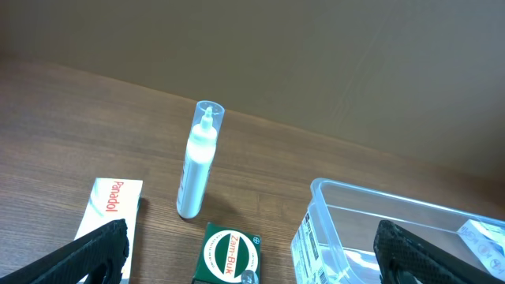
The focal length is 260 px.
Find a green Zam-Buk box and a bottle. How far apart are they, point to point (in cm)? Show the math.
Green Zam-Buk box: pixel (229, 256), depth ≈ 25.0 cm
Bottle: pixel (209, 111), depth ≈ 25.6 cm
Difference in the image plane ≈ 14.4 cm
Depth difference = 25.6 - 25.0 = 0.6 cm
Straight-line distance = sqrt(difference in the image plane^2 + depth difference^2) = sqrt(14.4^2 + 0.6^2) = 14.4 cm
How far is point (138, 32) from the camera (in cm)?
52.6
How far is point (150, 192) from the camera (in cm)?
32.5
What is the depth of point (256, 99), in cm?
61.0
